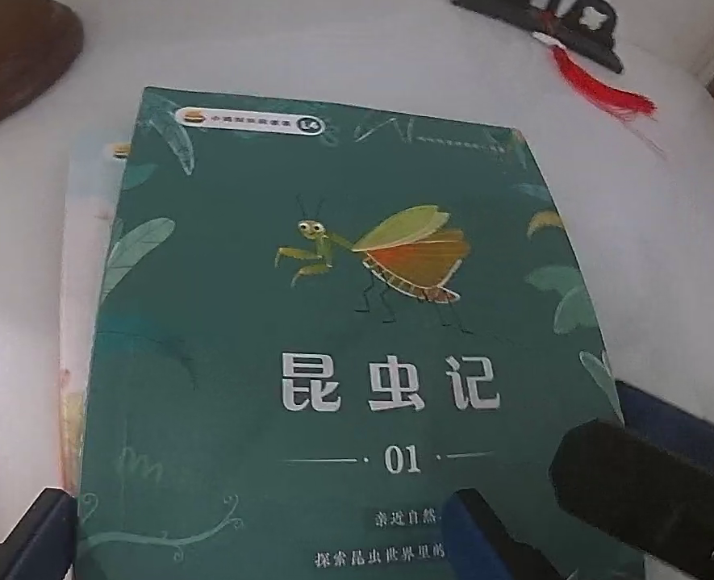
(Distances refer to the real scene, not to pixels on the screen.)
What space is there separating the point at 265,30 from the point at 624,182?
0.697ft

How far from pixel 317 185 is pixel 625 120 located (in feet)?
0.84

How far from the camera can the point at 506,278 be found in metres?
0.16

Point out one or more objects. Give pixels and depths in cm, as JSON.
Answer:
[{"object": "red tassel", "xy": [603, 90], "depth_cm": 29.6}]

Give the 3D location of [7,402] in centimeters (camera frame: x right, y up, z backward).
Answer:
(-10.0, -3.1, -11.5)

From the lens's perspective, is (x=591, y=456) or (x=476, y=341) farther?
(x=476, y=341)

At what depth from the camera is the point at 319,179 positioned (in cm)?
16.3

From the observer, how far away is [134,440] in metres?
0.11

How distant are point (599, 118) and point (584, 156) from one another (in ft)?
0.19

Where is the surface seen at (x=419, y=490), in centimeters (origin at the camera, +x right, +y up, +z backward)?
(1.7, -4.9, -11.7)

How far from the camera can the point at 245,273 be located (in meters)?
0.14

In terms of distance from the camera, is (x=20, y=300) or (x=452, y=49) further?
(x=452, y=49)

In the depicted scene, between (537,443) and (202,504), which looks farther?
(537,443)

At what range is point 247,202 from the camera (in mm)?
151

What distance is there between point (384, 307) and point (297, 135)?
0.240 feet

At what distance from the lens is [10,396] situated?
0.12 m

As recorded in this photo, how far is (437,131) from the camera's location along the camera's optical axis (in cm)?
19.2

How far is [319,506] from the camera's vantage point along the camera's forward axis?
10.9cm
